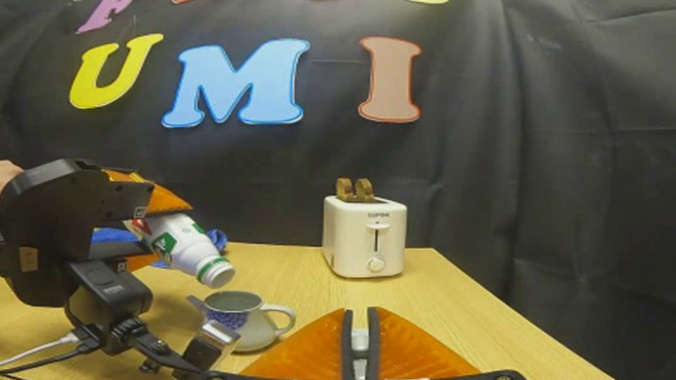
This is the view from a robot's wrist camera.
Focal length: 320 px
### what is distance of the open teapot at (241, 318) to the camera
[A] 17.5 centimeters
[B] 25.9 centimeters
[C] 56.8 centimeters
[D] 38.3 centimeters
B

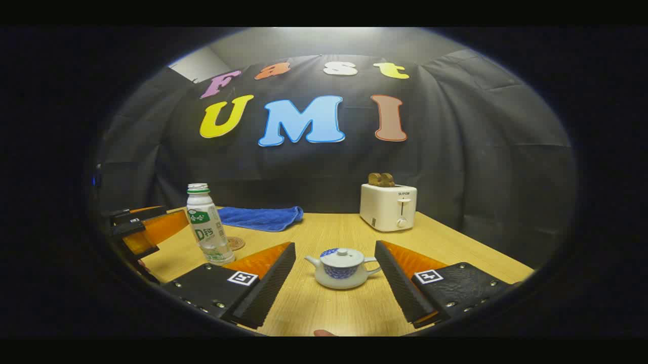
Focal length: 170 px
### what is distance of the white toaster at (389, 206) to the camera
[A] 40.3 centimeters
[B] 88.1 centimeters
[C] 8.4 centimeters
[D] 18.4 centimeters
A

